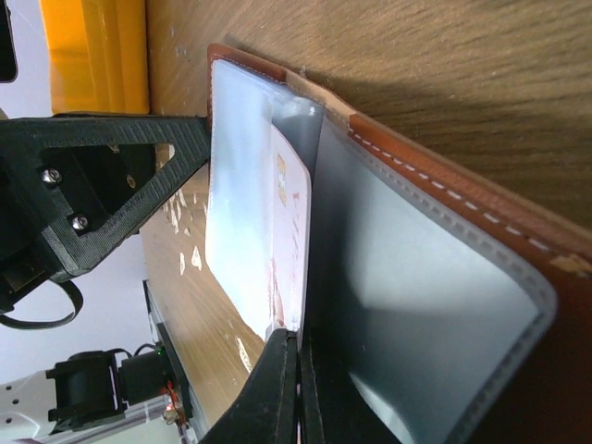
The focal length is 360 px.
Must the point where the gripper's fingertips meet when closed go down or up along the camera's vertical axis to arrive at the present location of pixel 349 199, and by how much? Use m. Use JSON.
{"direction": "up", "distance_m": 0.038}

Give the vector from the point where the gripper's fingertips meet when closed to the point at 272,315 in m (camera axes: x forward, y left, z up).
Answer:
(0.008, 0.008, 0.007)

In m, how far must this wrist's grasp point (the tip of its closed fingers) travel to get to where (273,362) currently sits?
0.024

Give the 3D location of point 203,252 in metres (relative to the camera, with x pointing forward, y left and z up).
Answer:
(0.239, 0.062, -0.019)

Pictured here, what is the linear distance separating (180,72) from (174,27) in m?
0.026

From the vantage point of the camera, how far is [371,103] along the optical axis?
0.077 metres

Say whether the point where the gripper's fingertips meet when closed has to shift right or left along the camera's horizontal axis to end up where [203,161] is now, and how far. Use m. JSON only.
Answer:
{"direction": "left", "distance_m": 0.040}

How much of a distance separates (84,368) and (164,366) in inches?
3.75

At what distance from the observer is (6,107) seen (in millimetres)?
622

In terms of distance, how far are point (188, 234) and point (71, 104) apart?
179 mm

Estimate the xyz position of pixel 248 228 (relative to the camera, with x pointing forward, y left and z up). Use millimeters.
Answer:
(118, 16, -1)

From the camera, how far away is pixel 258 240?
0.112 metres

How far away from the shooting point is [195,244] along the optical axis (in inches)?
10.10

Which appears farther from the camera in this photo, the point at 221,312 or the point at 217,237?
the point at 221,312

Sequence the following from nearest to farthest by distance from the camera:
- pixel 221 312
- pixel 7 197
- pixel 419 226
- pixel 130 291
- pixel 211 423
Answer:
pixel 419 226, pixel 7 197, pixel 221 312, pixel 211 423, pixel 130 291

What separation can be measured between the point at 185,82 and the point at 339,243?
173 millimetres

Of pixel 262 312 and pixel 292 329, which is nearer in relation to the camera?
pixel 292 329

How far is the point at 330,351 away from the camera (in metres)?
0.078

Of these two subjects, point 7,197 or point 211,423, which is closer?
point 7,197

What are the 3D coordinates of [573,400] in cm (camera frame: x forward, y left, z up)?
(4.7, -3.6, -2.3)

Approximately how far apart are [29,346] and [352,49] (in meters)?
0.860

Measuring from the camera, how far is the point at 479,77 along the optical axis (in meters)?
0.055

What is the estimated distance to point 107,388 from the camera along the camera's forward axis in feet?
1.467

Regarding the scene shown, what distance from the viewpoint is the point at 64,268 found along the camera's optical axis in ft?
0.498

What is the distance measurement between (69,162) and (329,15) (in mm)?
124

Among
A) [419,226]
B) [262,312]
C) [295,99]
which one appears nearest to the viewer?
[419,226]

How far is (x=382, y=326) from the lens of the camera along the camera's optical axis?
0.071m
